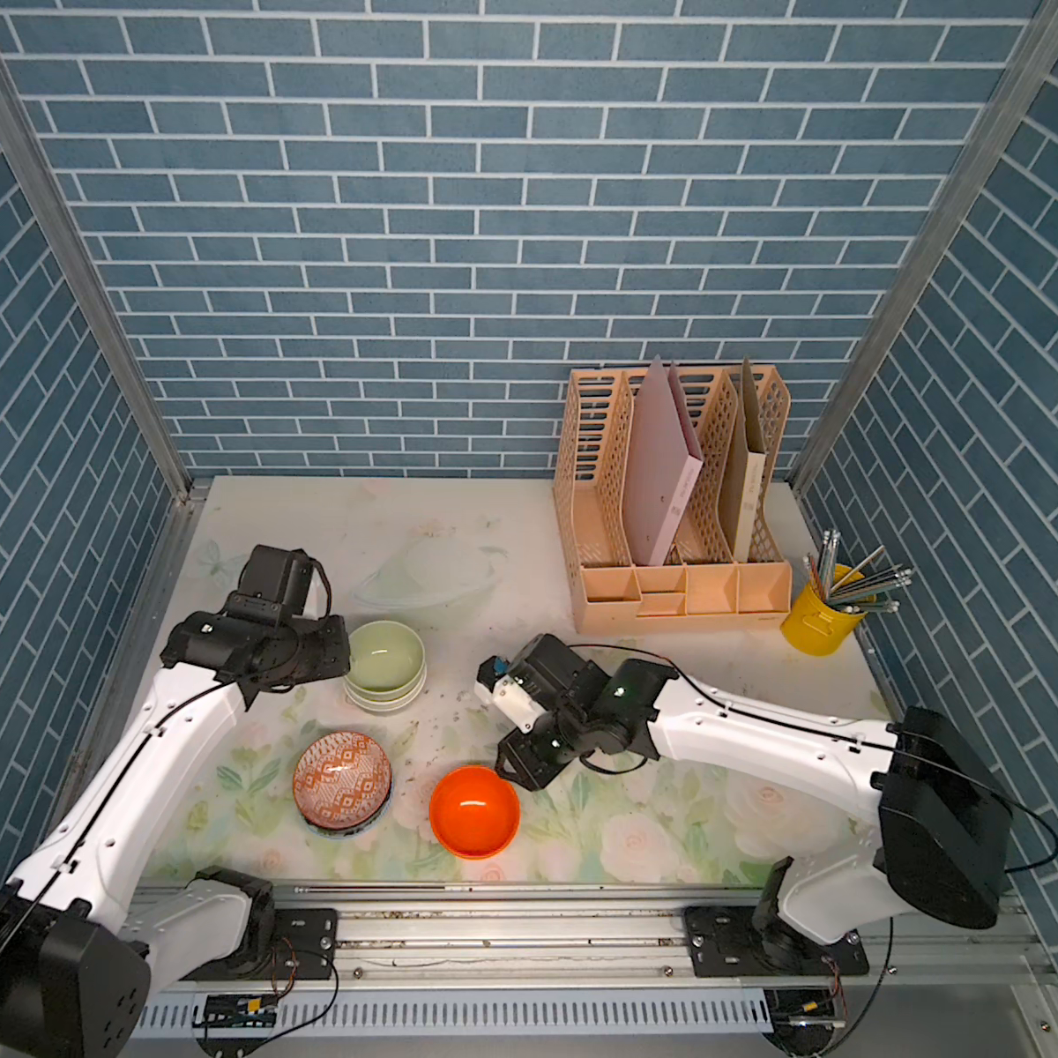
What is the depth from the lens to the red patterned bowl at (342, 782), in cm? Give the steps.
Physical span ≈ 12.0 cm
Opposite edges: (342, 731), (342, 832)
Span in the image = 832 - 731 = 101 px
Focal length ≈ 650 px
Depth = focal length * physical span / span in the image = 650 * 12.0 / 101 = 77.2 cm
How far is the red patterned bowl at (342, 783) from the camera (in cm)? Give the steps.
Physical span ≈ 12.5 cm
Opposite edges: (291, 783), (392, 783)
Span in the image = 392 - 291 = 101 px
Depth = focal length * physical span / span in the image = 650 * 12.5 / 101 = 80.4 cm
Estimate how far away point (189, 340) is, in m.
1.036
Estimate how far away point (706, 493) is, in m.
1.105
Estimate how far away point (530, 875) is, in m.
0.805
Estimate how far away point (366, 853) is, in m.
0.822
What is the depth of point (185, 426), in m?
1.177
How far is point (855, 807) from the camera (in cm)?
46.3
